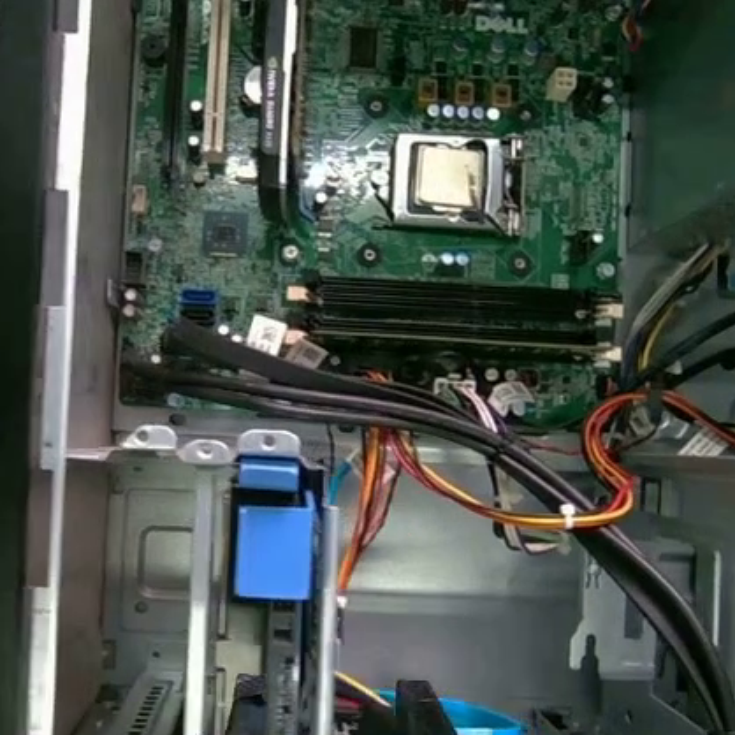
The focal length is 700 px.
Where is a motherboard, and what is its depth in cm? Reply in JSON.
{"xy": [375, 187], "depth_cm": 34.2}
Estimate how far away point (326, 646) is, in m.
0.208
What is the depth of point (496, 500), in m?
0.294
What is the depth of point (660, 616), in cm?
24.3
